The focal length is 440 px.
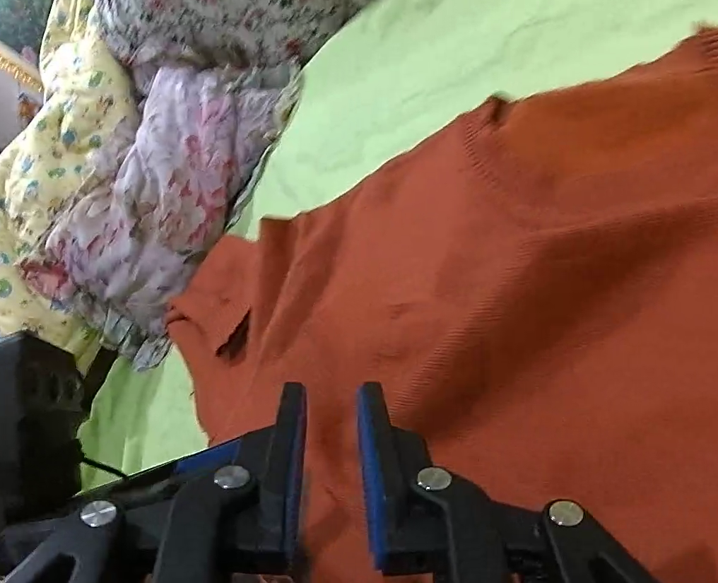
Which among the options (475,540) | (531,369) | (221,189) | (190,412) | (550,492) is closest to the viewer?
(475,540)

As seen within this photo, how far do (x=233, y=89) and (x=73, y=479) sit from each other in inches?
19.90

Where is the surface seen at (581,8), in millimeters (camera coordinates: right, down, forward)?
(149, -181, 212)

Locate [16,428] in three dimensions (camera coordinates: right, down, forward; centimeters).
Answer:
(-14.1, 5.8, 13.2)

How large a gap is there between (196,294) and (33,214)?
12.71 inches

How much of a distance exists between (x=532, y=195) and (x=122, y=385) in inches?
21.87

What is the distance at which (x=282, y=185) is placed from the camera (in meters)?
0.44

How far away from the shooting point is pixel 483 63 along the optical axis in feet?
0.89

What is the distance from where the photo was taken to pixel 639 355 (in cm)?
12.9

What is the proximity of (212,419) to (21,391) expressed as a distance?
0.19 m

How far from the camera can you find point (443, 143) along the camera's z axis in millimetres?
258

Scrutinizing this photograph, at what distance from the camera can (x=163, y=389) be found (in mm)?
465

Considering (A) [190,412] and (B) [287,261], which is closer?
(B) [287,261]

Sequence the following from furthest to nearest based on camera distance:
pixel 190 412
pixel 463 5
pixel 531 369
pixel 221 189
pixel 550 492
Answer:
pixel 221 189, pixel 190 412, pixel 463 5, pixel 531 369, pixel 550 492

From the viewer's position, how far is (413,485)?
7.9 centimetres

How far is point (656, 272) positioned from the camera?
136 mm

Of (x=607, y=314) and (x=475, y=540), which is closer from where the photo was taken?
(x=475, y=540)

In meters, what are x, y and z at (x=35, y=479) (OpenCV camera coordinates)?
(-0.134, 0.081, 0.133)

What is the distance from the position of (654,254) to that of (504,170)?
94mm

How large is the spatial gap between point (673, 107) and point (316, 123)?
1.148 ft

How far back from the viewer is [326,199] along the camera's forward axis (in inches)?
14.65

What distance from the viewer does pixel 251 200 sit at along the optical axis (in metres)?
0.50

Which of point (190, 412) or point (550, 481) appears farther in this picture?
point (190, 412)
